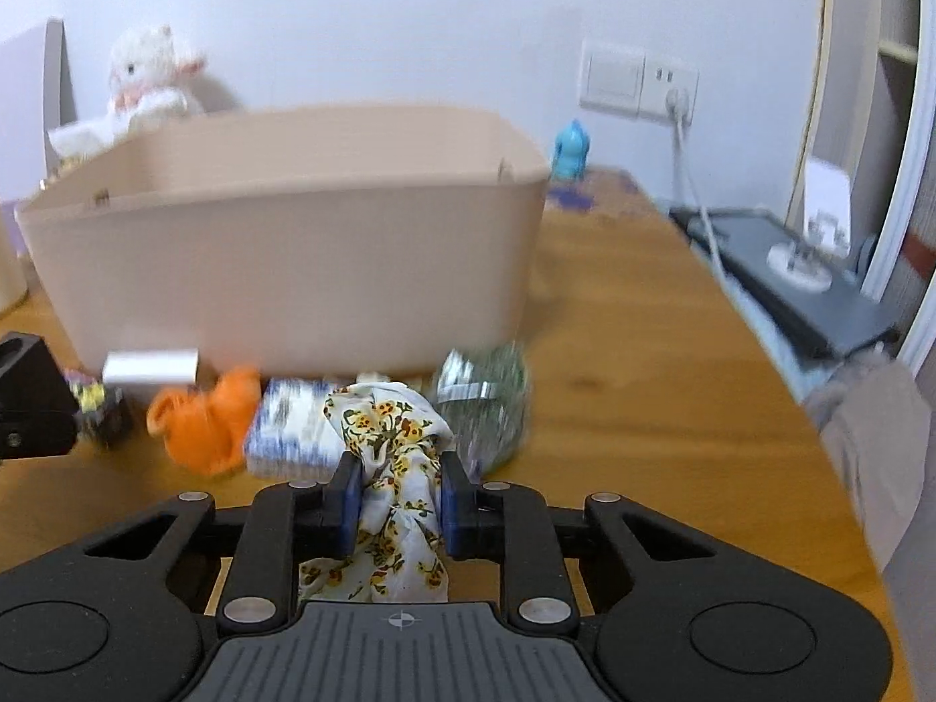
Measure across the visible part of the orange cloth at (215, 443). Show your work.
Physical size ≈ 4.0 cm
Opposite edges: (200, 393), (224, 472)
Apparent size = sqrt((224 - 200)^2 + (472 - 393)^2) = 83 px
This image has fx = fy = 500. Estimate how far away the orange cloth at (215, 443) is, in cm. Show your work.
Distance = focal length * physical size / apparent size = 500 * 4.0 / 83 = 24.1 cm
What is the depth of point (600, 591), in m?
0.075
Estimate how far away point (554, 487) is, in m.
0.221
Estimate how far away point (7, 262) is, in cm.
35.3
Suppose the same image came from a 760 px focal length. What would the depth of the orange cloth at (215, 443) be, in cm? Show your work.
Distance = focal length * physical size / apparent size = 760 * 4.0 / 83 = 36.6 cm
